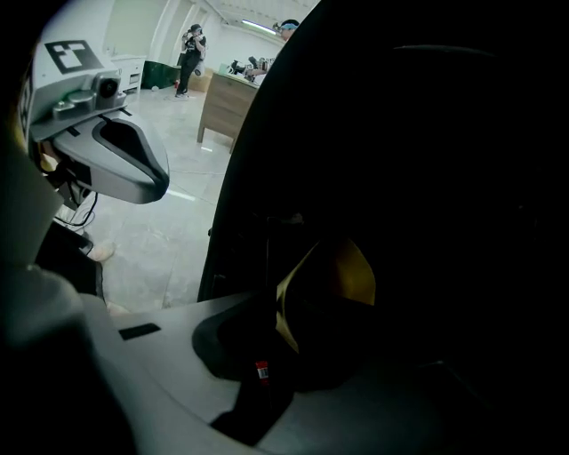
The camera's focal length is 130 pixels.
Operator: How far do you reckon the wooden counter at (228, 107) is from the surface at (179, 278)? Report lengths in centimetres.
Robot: 142.5 cm
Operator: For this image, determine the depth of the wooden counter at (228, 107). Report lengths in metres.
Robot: 0.942 m
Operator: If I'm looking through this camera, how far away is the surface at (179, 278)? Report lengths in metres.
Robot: 0.575 m
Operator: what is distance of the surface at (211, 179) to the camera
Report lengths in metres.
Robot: 1.045 m
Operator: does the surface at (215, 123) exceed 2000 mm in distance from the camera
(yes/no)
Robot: No
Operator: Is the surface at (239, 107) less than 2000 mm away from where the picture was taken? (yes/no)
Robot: Yes
